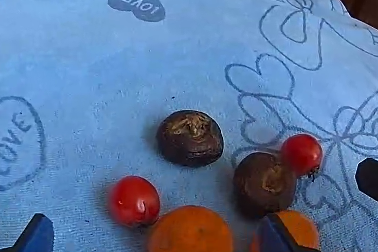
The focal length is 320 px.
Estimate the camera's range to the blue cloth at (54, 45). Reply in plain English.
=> 268 millimetres, roughly.
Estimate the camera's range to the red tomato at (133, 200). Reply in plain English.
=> 155 millimetres, roughly.
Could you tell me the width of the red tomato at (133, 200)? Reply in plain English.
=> Just about 27 millimetres.
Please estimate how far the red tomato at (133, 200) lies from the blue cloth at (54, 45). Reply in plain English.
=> My estimate is 179 millimetres.
